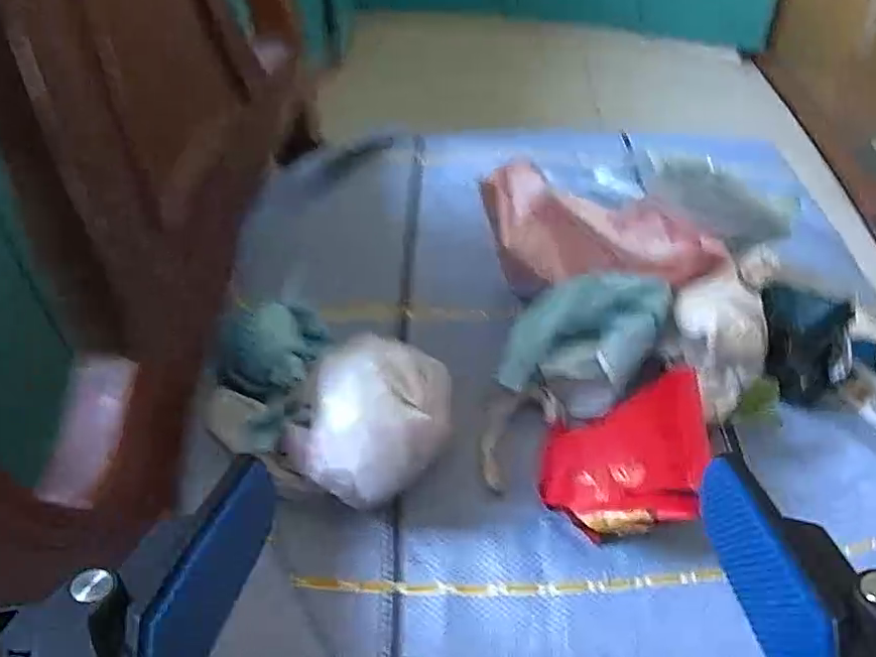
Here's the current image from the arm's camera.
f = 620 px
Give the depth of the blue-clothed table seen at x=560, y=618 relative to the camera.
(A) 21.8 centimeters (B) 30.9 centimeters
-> (A)
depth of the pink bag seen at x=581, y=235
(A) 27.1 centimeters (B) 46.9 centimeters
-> (A)
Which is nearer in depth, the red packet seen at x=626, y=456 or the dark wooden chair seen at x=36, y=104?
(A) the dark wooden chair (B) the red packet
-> (A)
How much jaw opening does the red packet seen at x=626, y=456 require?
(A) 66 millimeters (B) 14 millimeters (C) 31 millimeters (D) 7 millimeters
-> (A)
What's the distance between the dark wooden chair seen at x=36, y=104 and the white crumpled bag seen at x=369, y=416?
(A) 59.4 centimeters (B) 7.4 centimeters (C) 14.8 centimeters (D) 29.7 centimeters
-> (C)
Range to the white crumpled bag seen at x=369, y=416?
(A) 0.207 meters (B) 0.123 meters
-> (A)
